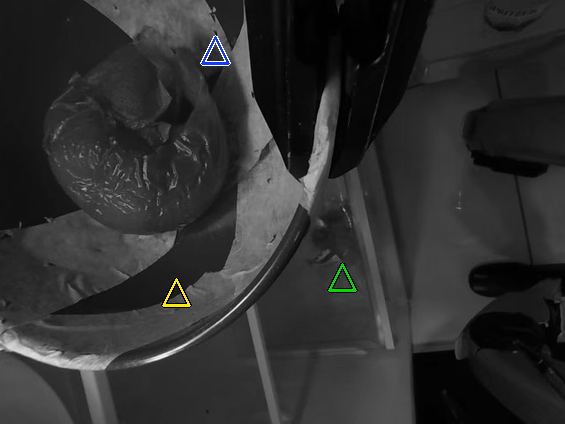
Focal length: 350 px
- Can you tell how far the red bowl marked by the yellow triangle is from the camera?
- I'd estimate 13.3 centimetres.
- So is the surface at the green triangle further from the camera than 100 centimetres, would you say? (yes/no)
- No
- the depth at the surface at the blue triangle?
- Roughly 14.7 centimetres from the viewpoint.
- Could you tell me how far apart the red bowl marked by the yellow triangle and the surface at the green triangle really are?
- I get 50.1 centimetres.
